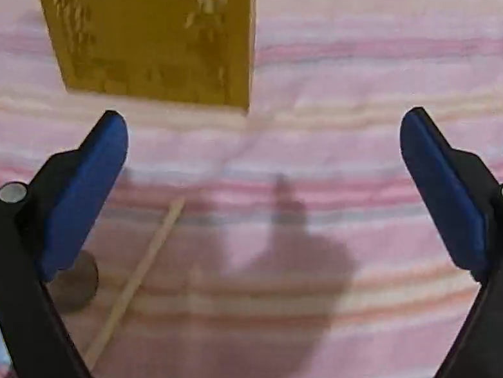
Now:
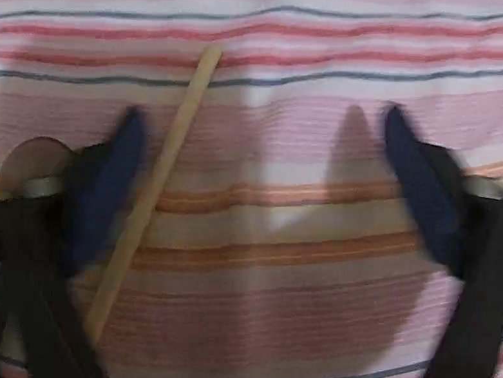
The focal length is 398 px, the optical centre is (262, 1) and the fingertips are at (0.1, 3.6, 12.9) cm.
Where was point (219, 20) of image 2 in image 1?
[185, 180]
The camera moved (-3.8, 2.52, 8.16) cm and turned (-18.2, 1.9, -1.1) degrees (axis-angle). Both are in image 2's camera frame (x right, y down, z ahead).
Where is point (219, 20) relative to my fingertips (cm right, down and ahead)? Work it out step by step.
Match in image 1: (185, 180)
Lens distortion: too large to triangulate
Depth by eye ≈ 15.9 cm
Right of the camera = (x − centre x) × depth ÷ focal length = (219 − 262) × 15.9 ÷ 398 = -1.7 cm
Down from the camera = (y − centre y) × depth ÷ focal length = (20 − 1) × 15.9 ÷ 398 = 0.8 cm
Offset = (right, down, depth) − fingertips = (-1.7, 0.8, 15.9) − (0.1, 3.6, 12.9) = (-1.8, -2.8, 3.0) cm
Between the fingers? no
